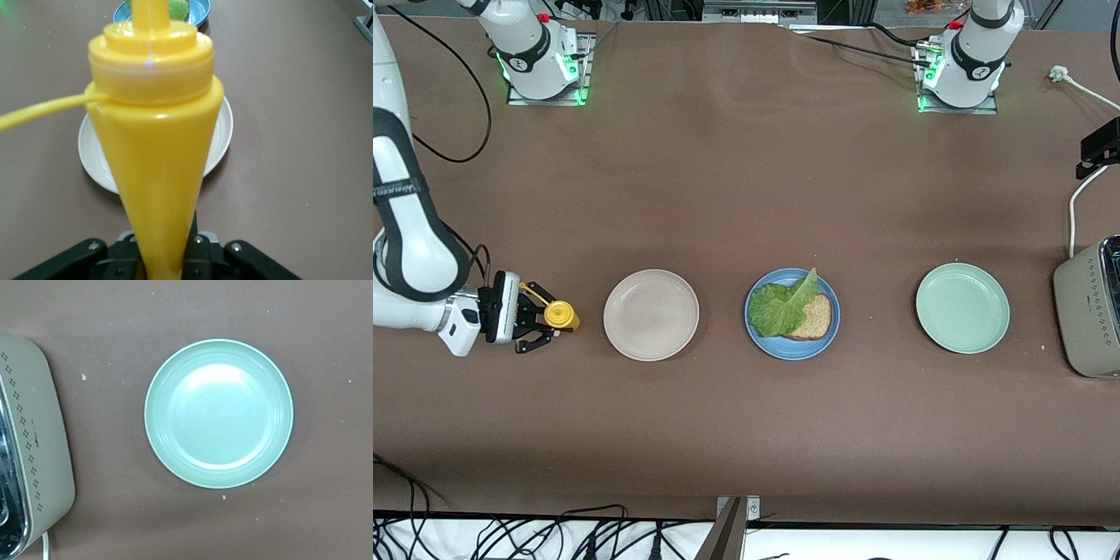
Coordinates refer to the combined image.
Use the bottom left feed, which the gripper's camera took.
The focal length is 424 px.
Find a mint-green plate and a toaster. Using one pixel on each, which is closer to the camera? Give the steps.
Mint-green plate: pixel (219, 413), depth ≈ 58.0 cm
Toaster: pixel (39, 449), depth ≈ 46.3 cm
Depths: 46.3 < 58.0
Closer: toaster
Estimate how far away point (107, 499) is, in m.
0.596
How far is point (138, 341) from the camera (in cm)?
56.6
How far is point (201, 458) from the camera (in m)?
0.587
